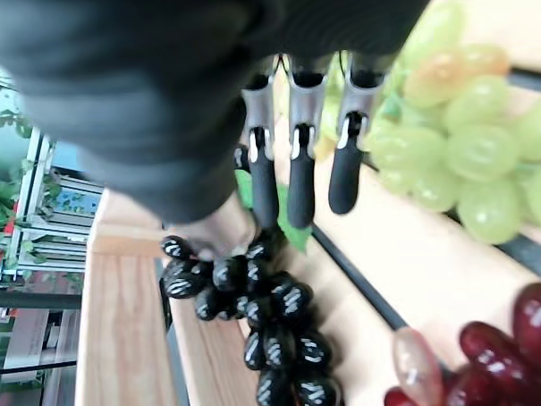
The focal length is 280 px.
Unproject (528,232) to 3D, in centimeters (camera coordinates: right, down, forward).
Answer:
(11.8, 1.4, 13.1)

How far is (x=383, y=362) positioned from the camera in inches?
6.55

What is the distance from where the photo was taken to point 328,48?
0.229 ft

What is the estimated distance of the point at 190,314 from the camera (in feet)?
0.835

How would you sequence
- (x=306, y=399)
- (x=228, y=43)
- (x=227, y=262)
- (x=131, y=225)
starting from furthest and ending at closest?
(x=131, y=225) → (x=227, y=262) → (x=306, y=399) → (x=228, y=43)

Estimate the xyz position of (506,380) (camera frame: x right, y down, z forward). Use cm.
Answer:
(8.9, 6.7, 10.5)

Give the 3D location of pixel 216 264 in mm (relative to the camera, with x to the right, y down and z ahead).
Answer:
(-44, 50, 227)

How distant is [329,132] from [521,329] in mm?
160

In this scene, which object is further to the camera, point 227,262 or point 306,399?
point 227,262

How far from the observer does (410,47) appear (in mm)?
176

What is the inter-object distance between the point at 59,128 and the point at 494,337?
165 millimetres

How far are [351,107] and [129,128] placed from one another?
8.6 cm

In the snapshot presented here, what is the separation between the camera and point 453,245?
15.2 centimetres

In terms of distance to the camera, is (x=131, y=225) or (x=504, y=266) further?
(x=131, y=225)

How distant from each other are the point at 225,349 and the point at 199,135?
0.741ft

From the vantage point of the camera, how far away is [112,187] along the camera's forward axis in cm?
8.0

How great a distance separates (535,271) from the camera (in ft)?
0.424

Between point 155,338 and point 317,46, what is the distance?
256mm

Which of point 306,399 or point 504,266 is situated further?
point 306,399

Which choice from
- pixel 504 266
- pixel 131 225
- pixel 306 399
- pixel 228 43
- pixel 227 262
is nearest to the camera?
pixel 228 43

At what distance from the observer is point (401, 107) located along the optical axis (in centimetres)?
17.5

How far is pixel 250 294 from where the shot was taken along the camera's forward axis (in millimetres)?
220

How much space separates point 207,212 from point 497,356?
0.410 ft
